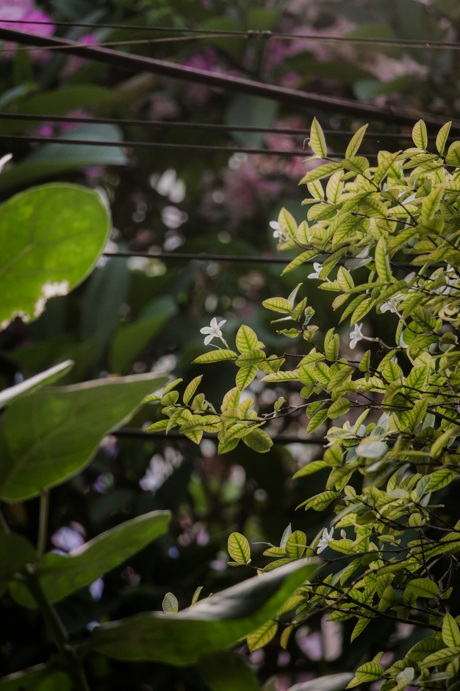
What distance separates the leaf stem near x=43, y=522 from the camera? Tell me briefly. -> Somewhere near 581mm.
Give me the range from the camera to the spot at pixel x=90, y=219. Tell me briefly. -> It's roughly 622mm from the lens.
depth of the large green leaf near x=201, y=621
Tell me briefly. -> Approximately 576mm.
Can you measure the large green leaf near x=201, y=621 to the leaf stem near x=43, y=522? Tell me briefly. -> Best guess: 115mm.
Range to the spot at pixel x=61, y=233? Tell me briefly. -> Estimated at 619mm.
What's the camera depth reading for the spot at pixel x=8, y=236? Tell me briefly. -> Looks like 615mm.
